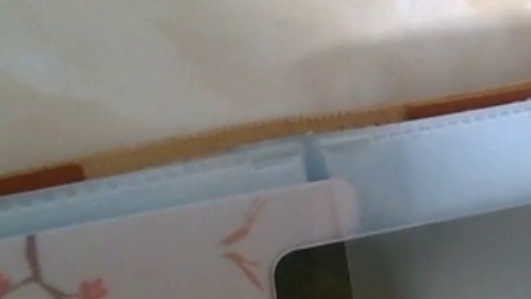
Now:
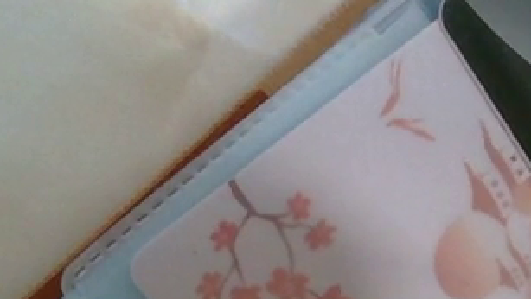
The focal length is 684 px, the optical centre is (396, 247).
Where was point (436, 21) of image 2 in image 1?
moved
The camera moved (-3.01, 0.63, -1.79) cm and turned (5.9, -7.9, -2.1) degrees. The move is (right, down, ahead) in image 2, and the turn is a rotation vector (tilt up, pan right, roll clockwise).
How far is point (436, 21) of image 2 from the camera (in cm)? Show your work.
Match in image 1: it moved, so can't triangulate
Depth ~ 8.5 cm
